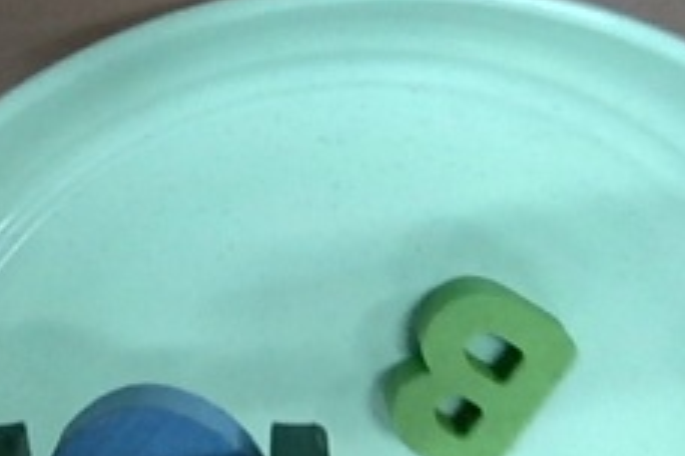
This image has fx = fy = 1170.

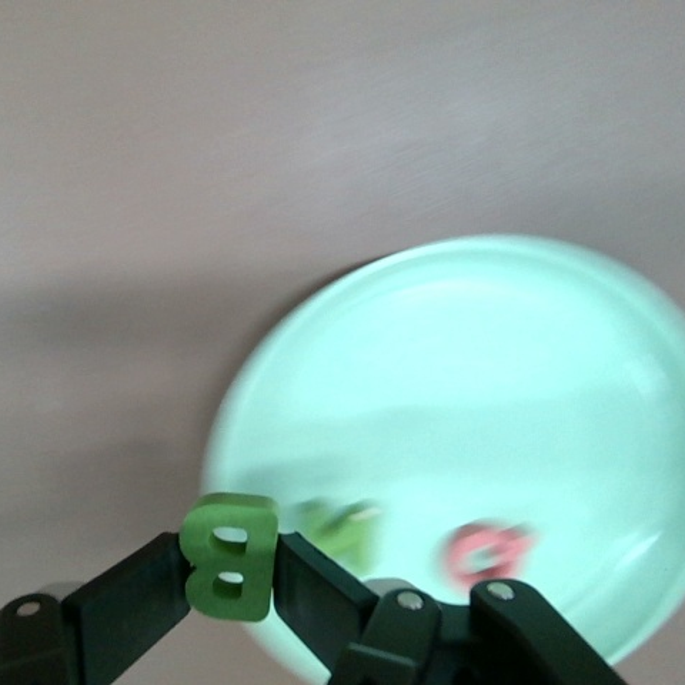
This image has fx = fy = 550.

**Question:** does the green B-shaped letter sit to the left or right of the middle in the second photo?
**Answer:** Left

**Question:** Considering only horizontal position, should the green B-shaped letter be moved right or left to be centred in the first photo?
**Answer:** Left

